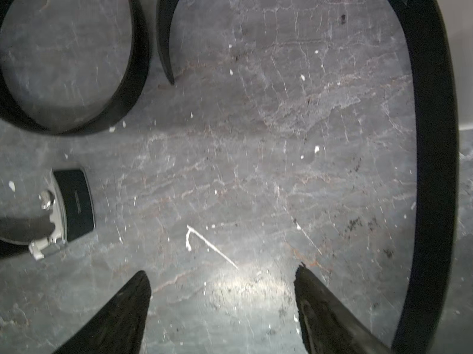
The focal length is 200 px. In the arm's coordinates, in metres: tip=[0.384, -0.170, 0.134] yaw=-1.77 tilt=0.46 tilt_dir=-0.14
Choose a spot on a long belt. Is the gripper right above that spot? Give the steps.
Long belt: pixel (436, 155)
Spot straight below the gripper: (226, 223)
Error right in the image ≈ 0.199 m
Error up in the image ≈ 0.066 m
Image right, in the arm's axes = (cos(yaw), sin(yaw)) = (cos(-1.77), sin(-1.77)) = (-0.198, -0.980)
Image up, in the arm's axes = (-sin(yaw), cos(yaw)) = (0.980, -0.198)
Move = error right * image right + error up * image up = 0.199 * (-0.198, -0.980) + 0.066 * (0.980, -0.198) = (0.025, -0.208) m
New position = tip + move = (0.384, -0.170) + (0.025, -0.208) = (0.409, -0.378) m
Length of the move = sqrt(0.025^2 + (-0.208)^2) = 0.209 m
Lined up (within 0.02 m)? 0.209 >= 0.02, so no
